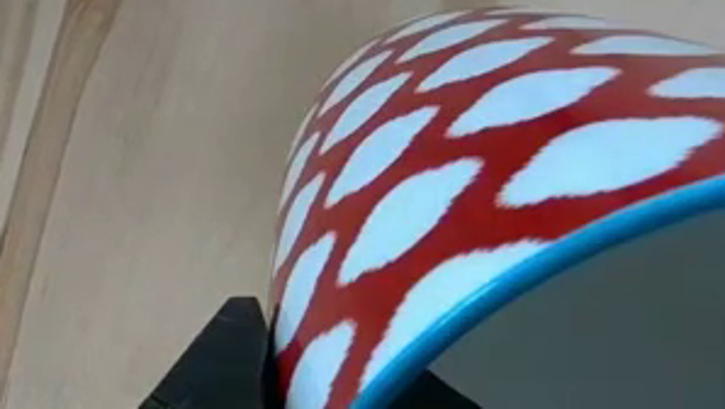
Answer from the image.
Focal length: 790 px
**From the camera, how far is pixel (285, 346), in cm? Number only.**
8.5

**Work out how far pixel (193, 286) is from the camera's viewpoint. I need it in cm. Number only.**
23.3

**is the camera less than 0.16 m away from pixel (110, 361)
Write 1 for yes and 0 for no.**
0

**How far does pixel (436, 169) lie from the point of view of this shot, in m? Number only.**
0.080

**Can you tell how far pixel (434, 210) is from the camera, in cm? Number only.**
7.5

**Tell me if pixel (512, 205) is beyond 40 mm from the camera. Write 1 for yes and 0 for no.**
1

